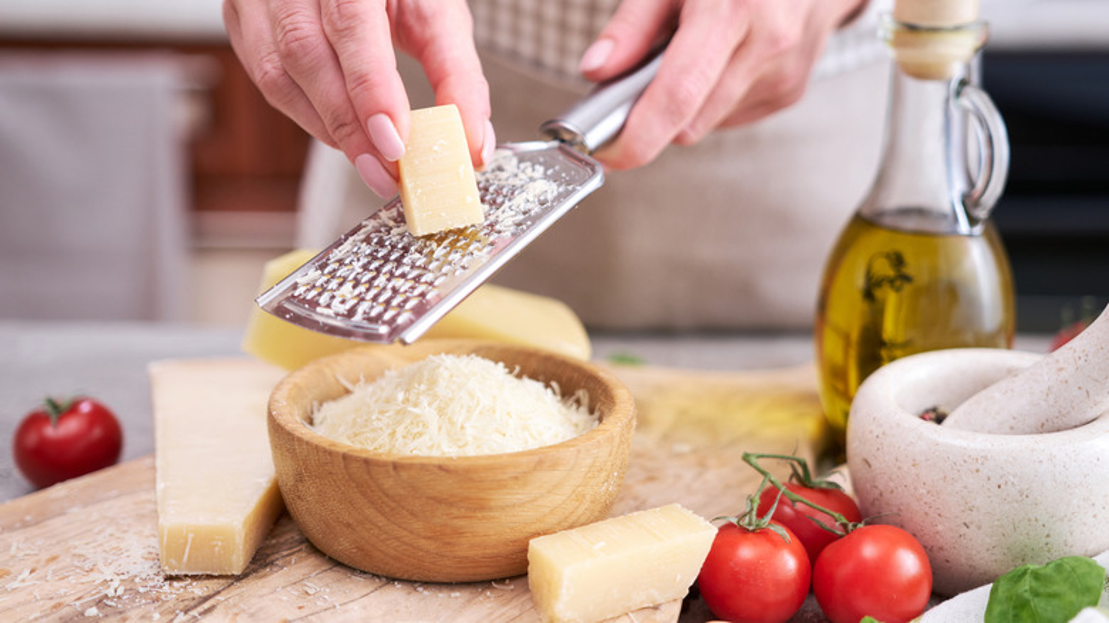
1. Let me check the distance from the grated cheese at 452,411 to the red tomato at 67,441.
0.182 m
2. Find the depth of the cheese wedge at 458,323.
0.653 m
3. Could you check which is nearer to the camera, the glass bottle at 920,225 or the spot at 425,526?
the spot at 425,526
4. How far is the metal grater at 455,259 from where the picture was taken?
0.535 m
